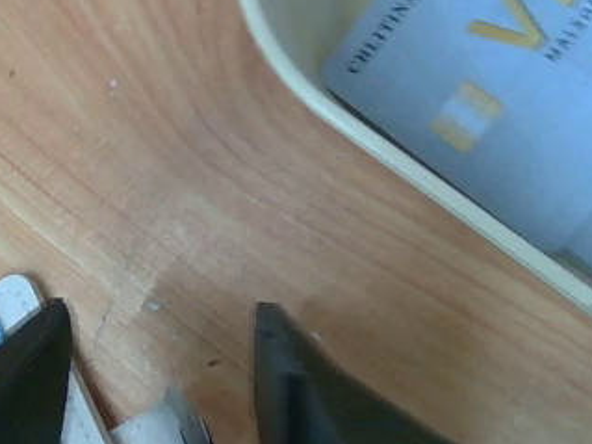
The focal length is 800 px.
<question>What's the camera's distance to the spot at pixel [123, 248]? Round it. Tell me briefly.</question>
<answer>The depth is 17 cm.</answer>
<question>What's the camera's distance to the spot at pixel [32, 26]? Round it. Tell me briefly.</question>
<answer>The depth is 18 cm.</answer>
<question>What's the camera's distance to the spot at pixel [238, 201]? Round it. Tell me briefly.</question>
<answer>The depth is 17 cm.</answer>
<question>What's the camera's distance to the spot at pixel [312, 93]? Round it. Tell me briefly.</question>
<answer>The depth is 12 cm.</answer>
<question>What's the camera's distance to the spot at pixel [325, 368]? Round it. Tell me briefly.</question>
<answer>The depth is 11 cm.</answer>
